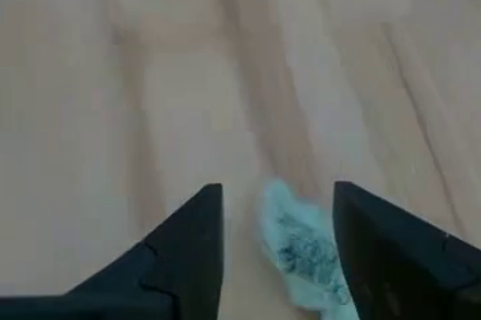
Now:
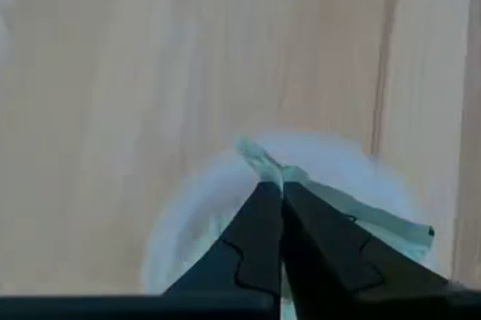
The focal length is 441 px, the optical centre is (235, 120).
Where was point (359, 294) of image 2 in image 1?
on the gripper
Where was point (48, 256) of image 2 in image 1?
out of view
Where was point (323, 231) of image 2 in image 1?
on the gripper
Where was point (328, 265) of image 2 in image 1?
on the gripper
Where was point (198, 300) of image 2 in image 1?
on the gripper
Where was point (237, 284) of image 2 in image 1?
on the gripper
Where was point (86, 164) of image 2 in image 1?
out of view
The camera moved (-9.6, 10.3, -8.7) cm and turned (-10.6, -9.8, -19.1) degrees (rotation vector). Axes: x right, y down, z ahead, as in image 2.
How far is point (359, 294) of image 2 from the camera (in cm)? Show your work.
Match in image 1: it moves with the camera, so can't triangulate
Depth by eye ≈ 5.7 cm
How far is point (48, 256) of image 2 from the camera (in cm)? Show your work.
Match in image 1: out of view, so can't triangulate
Depth by eye ≈ 20.8 cm
